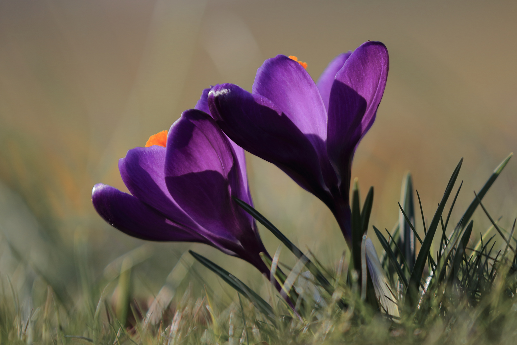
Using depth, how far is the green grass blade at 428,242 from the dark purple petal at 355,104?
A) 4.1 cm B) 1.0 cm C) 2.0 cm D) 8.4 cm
A) 4.1 cm
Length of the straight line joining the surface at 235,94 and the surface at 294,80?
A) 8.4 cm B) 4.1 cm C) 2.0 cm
C) 2.0 cm
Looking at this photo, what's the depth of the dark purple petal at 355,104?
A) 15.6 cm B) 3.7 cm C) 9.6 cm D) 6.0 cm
A) 15.6 cm
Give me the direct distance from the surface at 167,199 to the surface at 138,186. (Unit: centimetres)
0.9 cm
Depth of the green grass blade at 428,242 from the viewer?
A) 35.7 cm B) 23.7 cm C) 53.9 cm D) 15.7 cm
D) 15.7 cm
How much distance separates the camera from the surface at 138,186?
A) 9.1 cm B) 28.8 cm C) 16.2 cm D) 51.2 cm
C) 16.2 cm
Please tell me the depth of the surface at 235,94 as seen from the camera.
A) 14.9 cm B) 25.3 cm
A) 14.9 cm
